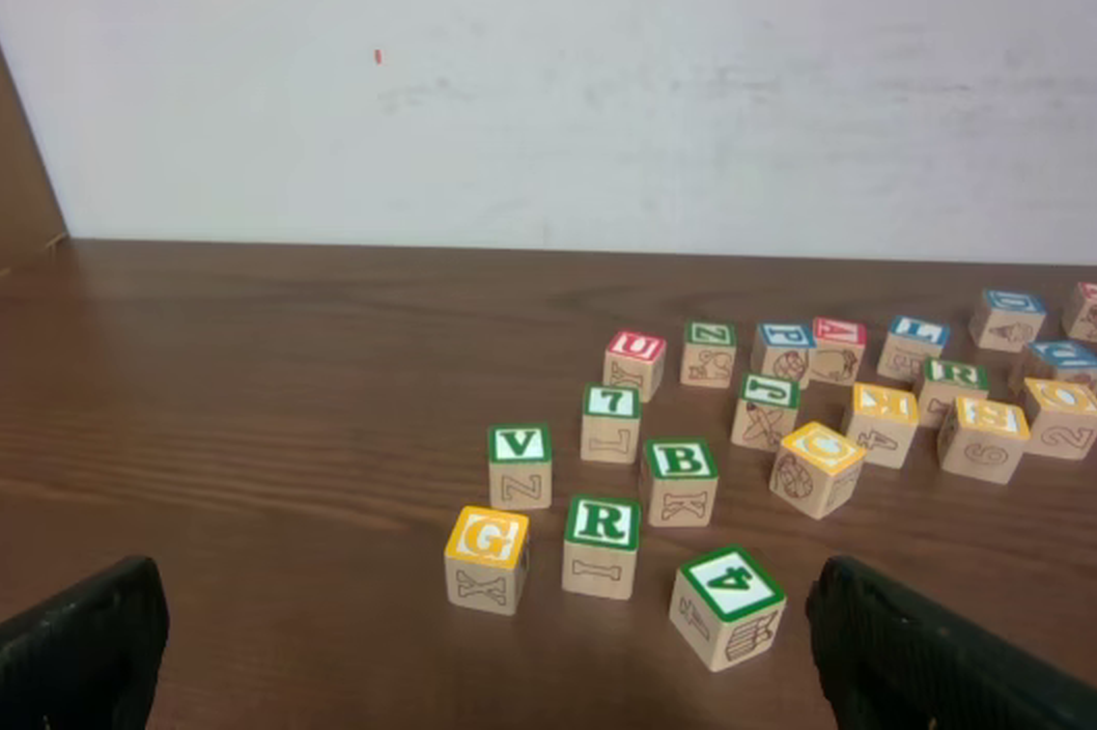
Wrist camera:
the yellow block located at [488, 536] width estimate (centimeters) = 3.1
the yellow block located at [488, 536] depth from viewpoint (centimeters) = 28.4
